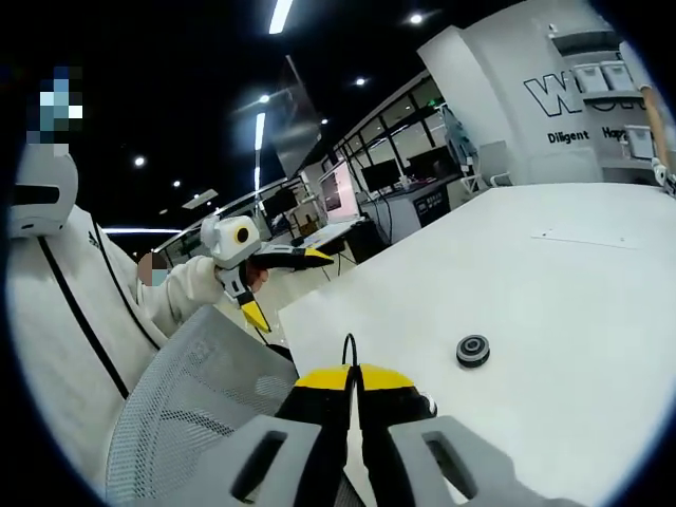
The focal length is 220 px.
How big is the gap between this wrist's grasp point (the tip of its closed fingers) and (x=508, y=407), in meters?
0.180

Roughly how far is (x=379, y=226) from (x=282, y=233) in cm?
218.4

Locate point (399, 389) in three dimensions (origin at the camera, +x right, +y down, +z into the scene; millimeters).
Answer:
(21, 52, 77)

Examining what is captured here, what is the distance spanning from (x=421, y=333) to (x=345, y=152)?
5.781m

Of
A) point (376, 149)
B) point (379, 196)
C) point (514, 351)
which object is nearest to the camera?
point (514, 351)

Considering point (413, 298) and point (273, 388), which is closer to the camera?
point (273, 388)

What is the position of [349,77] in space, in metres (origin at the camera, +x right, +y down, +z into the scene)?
(0.013, -2.812, 2.616)

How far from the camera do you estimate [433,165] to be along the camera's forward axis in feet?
7.754

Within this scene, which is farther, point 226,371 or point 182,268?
point 182,268

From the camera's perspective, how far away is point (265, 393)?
9.89 inches

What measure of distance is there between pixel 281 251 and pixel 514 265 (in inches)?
17.07

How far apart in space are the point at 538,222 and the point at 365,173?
249.9 cm

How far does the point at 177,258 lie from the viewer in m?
4.349

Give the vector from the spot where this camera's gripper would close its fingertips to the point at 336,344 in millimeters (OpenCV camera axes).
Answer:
(-25, 92, 257)

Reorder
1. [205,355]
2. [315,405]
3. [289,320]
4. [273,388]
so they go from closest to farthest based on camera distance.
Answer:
1. [315,405]
2. [205,355]
3. [273,388]
4. [289,320]

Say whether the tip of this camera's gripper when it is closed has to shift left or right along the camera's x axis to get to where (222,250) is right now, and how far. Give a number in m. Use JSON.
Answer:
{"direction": "left", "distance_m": 0.186}

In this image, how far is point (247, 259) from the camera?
1.113 feet

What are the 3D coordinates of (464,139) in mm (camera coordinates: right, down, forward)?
(1277, -1316, 1968)

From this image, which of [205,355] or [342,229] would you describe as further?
[342,229]

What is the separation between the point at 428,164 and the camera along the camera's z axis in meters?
2.475

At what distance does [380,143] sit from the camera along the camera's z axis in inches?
170.93

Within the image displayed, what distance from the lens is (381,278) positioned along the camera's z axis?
1.854 feet

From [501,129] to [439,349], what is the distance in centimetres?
248.9

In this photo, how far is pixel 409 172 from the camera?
290.9 cm

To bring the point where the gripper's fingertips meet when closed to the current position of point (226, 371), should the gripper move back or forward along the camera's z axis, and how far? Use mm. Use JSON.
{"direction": "forward", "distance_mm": 105}

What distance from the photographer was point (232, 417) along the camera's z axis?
0.170m

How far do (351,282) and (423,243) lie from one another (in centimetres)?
26.0
